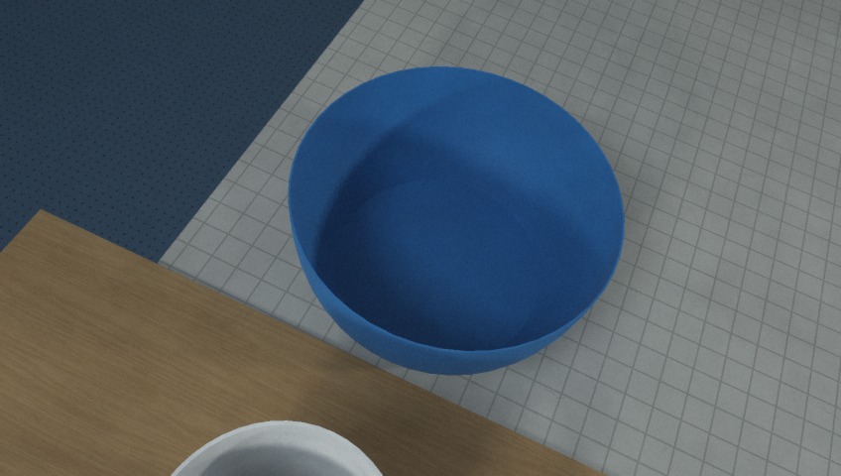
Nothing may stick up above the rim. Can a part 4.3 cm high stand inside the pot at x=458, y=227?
Yes.
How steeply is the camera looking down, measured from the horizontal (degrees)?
60
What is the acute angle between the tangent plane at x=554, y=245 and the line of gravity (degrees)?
26
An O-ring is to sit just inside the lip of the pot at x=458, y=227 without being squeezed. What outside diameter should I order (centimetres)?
18.4
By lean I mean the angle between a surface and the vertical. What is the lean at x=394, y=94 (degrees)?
3
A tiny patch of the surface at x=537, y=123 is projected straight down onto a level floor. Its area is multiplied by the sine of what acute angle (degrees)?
4
